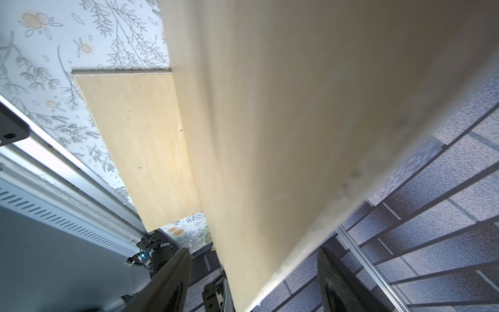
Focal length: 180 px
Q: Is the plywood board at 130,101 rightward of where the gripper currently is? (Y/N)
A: N
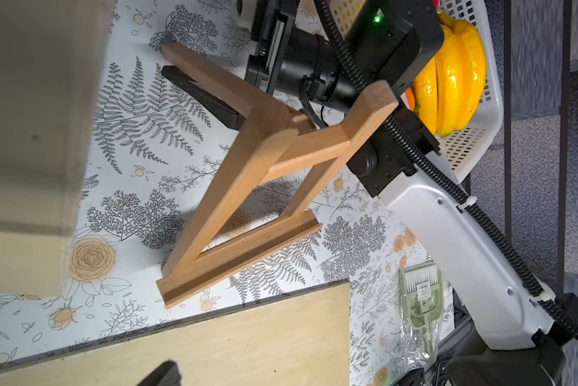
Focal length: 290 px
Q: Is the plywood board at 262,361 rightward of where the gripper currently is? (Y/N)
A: N
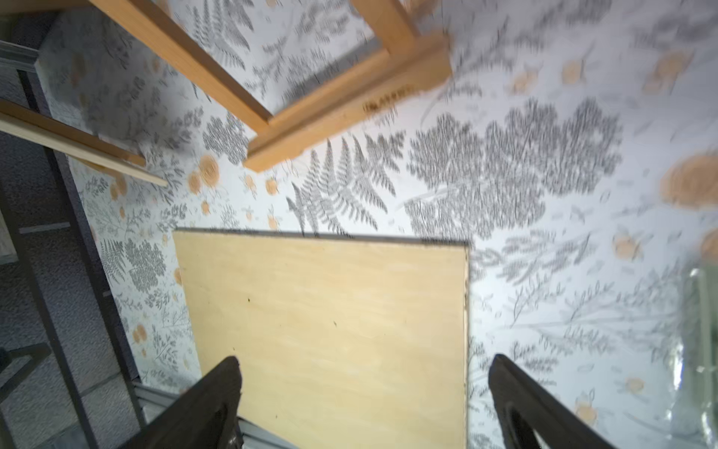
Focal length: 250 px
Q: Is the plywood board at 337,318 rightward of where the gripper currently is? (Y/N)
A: N
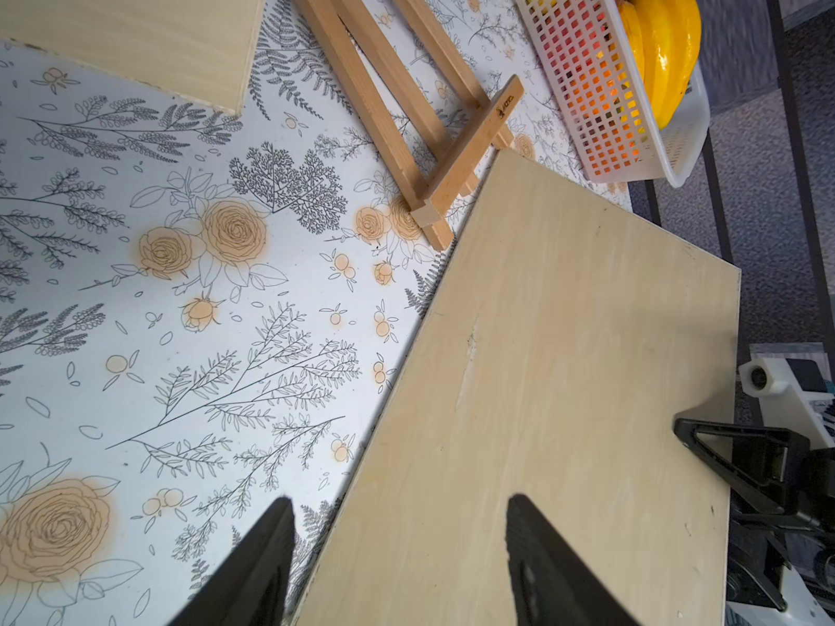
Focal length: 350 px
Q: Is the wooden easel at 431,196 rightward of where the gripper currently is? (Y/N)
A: Y
